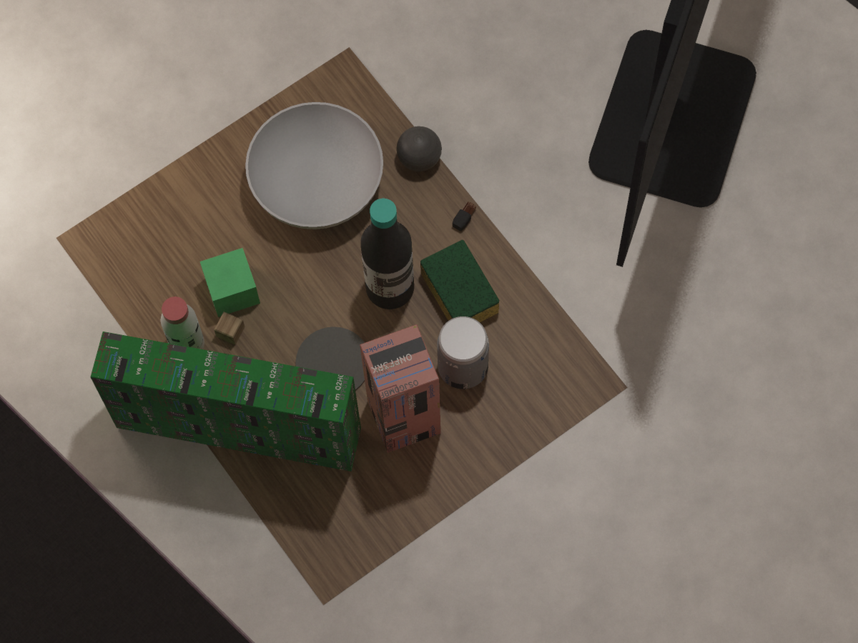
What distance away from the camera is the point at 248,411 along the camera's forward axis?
89.76 inches

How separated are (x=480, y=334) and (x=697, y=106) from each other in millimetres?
449

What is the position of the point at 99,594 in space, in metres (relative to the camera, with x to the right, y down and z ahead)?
(-0.536, 0.445, 3.310)

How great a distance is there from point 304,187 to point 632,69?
1.466 ft

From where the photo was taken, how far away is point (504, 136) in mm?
2584

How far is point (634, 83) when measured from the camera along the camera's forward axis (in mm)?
2596

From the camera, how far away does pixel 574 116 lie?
2.592 m

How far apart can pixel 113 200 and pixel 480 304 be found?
19.25 inches

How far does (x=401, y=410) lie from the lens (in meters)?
2.308

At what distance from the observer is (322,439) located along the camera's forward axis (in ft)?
7.625

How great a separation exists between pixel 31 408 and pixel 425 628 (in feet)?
1.801

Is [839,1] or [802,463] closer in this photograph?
[802,463]

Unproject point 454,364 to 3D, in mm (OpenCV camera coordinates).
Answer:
(30, 51, 2387)

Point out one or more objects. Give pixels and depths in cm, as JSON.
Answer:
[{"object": "bottle", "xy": [181, 324], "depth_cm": 239.0}, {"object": "plug", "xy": [463, 216], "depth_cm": 252.7}]

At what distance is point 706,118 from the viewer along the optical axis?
257.7cm

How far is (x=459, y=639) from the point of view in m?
2.354

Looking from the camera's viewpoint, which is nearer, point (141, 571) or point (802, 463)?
point (802, 463)

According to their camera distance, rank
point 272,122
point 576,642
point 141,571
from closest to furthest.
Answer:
point 576,642
point 272,122
point 141,571
